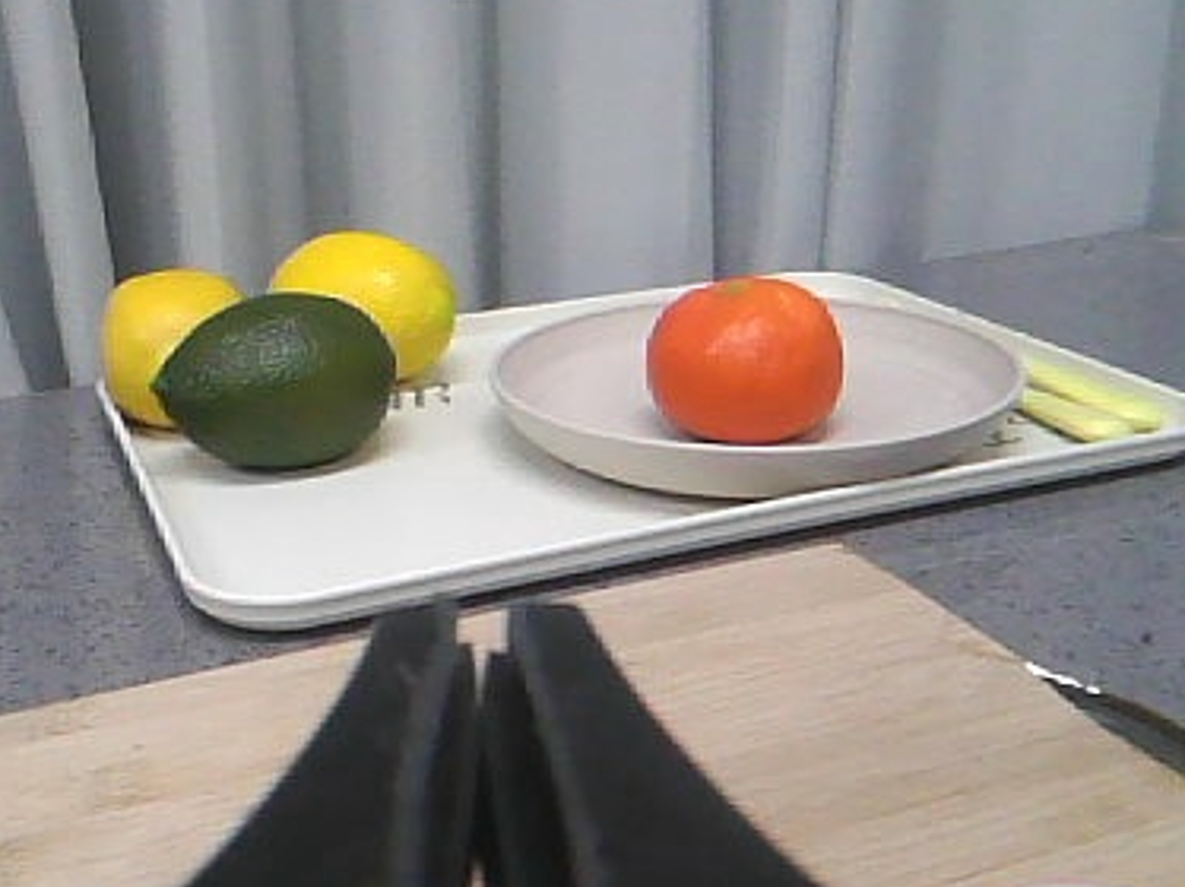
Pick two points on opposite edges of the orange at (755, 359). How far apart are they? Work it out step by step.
Real size ≈ 6.8 cm
Edges: (647, 359), (841, 359)
Apparent size = 841 - 647 = 194 px
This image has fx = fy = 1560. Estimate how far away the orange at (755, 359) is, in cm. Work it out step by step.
Depth = focal length × real size / apparent size = 1560 × 6.8 / 194 = 54.7 cm
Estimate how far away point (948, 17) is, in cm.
82.1
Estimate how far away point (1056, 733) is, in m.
0.362
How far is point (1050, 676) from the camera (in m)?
0.403
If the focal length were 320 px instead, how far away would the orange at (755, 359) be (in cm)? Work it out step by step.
Depth = focal length × real size / apparent size = 320 × 6.8 / 194 = 11.2 cm
